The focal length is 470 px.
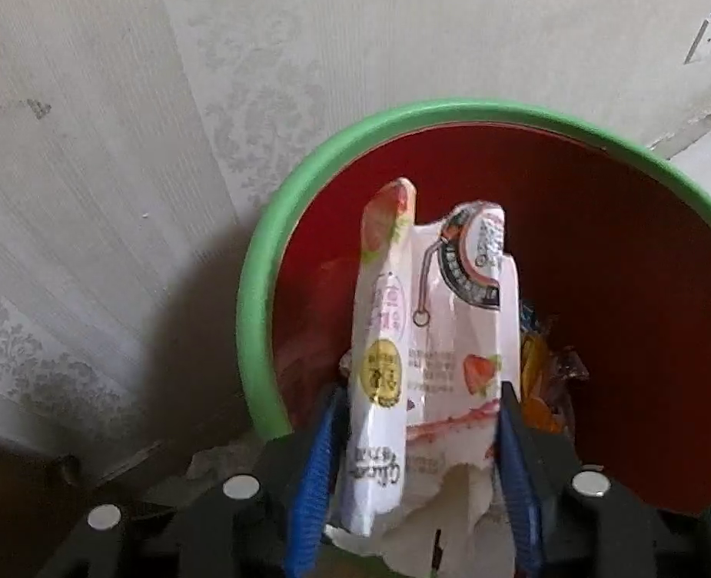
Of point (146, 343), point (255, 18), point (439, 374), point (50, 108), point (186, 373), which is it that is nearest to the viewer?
point (439, 374)

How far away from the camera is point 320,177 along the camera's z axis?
20.2 centimetres

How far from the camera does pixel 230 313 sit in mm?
425

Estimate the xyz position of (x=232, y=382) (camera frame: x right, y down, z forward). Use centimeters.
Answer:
(-14.3, 10.6, 52.5)

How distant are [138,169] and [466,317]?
22.8 cm

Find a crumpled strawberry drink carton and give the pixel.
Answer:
(424,363)

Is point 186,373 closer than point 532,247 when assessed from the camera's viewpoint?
No

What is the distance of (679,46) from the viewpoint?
0.493 metres

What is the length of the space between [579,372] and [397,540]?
0.853 ft

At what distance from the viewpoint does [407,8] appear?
0.870 feet

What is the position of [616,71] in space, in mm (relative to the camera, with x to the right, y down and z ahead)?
(306, -265, 461)

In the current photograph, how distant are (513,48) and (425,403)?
0.349 metres

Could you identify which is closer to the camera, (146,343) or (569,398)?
(569,398)

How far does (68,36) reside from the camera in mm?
170

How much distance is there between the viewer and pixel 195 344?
0.427m

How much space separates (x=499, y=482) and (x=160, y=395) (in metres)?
0.432

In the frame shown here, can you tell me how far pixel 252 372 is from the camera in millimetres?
162

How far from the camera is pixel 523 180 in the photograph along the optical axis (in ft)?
0.861
